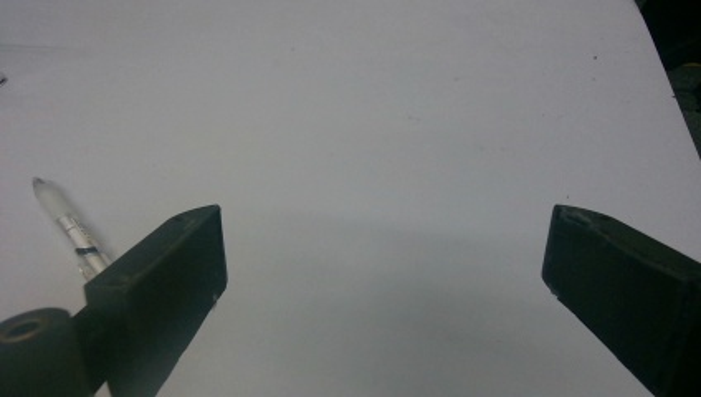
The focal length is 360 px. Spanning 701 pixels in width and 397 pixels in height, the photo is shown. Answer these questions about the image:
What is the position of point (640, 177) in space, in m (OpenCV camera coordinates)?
(0.162, -0.011, 0.199)

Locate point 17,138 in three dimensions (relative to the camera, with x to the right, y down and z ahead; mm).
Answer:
(-261, -47, 281)

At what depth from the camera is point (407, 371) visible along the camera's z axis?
15.7 cm

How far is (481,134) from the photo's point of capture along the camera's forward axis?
0.750 feet

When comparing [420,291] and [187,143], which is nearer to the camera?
[420,291]

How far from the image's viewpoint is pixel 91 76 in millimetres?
320

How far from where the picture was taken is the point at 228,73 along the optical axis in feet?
0.97

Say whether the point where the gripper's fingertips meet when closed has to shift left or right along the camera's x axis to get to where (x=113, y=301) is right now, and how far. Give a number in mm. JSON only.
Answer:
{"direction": "left", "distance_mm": 48}

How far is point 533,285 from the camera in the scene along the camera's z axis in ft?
0.57

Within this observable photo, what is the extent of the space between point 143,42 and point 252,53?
0.12 metres

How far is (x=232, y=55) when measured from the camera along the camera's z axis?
0.31 metres

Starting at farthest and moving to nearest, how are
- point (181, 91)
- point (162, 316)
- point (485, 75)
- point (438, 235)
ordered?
point (181, 91), point (485, 75), point (438, 235), point (162, 316)

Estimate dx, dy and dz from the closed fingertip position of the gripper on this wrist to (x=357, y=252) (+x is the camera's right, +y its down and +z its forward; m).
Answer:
(-0.005, 0.022, 0.079)

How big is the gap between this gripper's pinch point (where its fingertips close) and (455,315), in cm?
8.4

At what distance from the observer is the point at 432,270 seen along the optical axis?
18.2 cm

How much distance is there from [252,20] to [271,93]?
0.12m

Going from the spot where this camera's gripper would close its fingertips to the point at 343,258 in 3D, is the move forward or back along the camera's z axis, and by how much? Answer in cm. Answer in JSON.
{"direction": "forward", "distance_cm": 7.8}

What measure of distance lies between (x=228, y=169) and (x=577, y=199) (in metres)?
0.21

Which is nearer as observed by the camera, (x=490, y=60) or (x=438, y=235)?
(x=438, y=235)

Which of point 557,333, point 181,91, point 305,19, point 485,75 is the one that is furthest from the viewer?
point 305,19

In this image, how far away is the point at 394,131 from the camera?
0.24m

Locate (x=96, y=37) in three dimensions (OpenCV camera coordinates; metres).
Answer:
(-0.256, -0.163, 0.361)

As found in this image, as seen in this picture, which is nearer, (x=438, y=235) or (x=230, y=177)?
(x=438, y=235)

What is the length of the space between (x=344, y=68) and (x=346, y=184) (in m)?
0.11

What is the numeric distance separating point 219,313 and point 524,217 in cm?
16.8

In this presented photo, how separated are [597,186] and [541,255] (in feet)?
0.19

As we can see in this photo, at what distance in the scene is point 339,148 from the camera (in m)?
0.23
